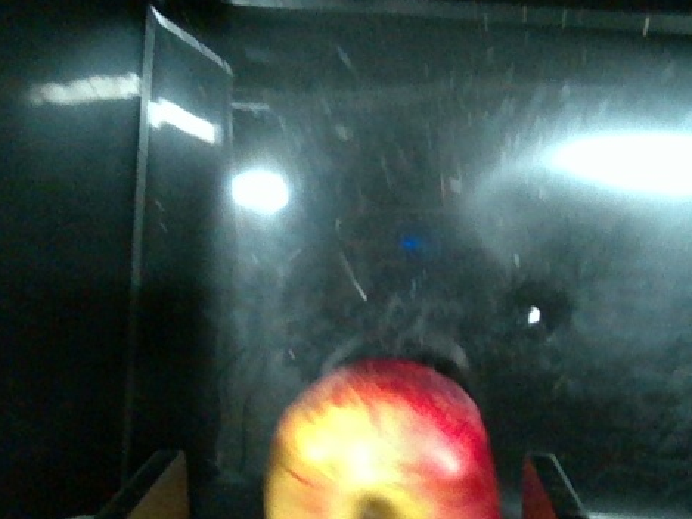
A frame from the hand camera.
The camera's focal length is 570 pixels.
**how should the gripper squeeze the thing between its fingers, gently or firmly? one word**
Gently

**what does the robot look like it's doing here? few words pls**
Picking up or holding a fruit

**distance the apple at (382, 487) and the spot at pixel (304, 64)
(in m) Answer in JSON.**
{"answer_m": 0.147}

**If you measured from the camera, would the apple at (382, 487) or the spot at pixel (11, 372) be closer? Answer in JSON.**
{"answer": "apple at (382, 487)"}

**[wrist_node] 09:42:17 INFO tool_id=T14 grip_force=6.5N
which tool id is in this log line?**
The tool id is T14.

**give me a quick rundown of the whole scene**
A shiny red and yellow fruit, probably an apple, sits at the bottom of the view between two gripper fingertips. Behind it is a dark, scratched, glossy surface with bright light reflections and a small blue spot. The left side is mostly black, with a thin pale edge running up it.

